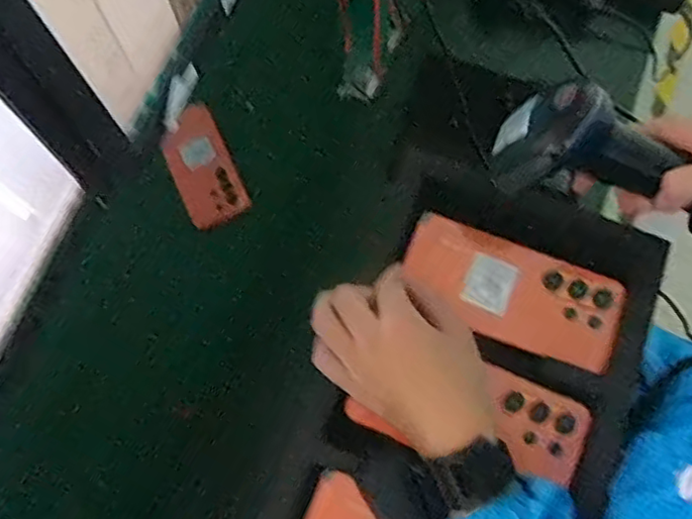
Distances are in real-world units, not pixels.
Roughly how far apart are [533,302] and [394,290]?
0.118 metres

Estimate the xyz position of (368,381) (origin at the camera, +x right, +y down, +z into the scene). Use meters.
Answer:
(0.015, 0.082, 0.415)

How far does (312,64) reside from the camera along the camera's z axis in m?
0.863

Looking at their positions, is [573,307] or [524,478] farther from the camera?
[573,307]

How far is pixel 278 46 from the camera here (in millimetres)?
854

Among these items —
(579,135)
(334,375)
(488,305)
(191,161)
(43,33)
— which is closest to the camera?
(43,33)

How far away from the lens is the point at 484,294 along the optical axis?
0.477 meters

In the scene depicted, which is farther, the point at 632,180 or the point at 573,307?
the point at 573,307

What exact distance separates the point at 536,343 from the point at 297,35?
56.1cm

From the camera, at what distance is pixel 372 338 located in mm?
416

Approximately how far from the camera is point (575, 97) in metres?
0.392

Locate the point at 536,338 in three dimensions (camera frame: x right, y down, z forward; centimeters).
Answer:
(14.7, 6.1, 46.7)

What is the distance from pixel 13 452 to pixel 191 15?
1.047ft

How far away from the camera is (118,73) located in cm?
32.3

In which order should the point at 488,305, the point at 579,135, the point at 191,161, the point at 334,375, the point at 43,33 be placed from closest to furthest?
the point at 43,33
the point at 579,135
the point at 334,375
the point at 488,305
the point at 191,161

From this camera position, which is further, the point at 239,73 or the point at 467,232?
the point at 239,73

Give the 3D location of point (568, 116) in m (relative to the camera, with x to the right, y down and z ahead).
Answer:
(0.146, -0.094, 0.398)

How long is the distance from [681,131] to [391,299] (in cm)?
22.4

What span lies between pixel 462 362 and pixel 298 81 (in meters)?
0.584

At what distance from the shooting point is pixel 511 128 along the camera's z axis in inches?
16.76

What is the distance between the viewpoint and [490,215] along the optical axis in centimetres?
90.6

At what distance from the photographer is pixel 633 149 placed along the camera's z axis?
396mm

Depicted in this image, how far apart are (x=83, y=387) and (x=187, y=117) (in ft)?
1.529
